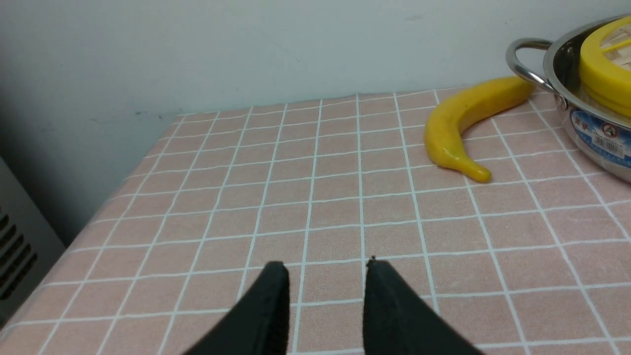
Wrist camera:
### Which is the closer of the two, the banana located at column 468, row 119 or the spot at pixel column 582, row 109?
I'd say the spot at pixel column 582, row 109.

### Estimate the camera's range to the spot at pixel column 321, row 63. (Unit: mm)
It's about 530 millimetres away.

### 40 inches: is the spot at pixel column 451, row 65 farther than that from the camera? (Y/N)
N

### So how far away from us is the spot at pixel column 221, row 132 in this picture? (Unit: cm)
It's roughly 52.8 centimetres from the lens.

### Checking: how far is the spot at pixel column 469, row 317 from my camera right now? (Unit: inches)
10.8 inches or so.

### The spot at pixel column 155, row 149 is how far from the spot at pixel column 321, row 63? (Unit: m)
Roughly 0.220 metres in a straight line.

